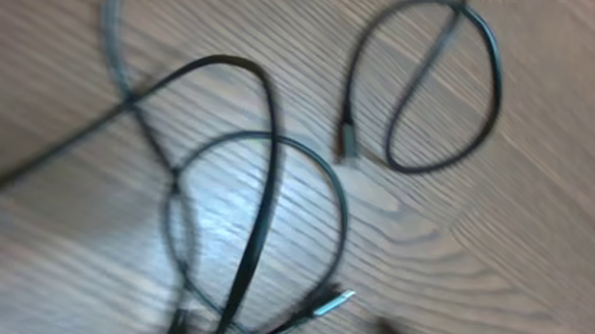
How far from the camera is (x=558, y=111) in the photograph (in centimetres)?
37.9

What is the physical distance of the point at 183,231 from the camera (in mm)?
270

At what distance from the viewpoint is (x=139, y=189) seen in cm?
26.0

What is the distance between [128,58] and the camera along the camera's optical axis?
25.4 cm

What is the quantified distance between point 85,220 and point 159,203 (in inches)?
1.55

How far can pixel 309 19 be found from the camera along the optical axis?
29.3 cm

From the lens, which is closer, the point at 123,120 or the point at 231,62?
the point at 123,120

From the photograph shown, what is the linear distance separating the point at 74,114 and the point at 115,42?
4.5 cm

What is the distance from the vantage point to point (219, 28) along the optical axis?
0.27 m

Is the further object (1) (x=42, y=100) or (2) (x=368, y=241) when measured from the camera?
(2) (x=368, y=241)

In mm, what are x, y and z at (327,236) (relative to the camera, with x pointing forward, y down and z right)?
(305, 45, 19)

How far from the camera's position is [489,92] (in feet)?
1.15

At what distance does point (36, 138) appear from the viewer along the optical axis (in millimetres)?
239

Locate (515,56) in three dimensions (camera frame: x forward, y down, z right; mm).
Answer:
(359, -84, 166)

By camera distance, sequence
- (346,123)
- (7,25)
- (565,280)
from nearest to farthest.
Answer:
(7,25), (346,123), (565,280)

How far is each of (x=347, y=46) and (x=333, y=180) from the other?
0.09 metres

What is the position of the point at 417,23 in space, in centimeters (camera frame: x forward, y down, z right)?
(32.4, -9.9, 8.2)

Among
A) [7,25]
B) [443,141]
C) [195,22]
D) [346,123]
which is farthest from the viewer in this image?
[443,141]

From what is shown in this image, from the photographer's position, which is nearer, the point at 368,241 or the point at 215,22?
the point at 215,22

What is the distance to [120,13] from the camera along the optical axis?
0.825 ft

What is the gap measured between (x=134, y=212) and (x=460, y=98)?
236mm

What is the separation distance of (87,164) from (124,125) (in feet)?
0.09

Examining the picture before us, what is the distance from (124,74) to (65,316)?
0.13 meters
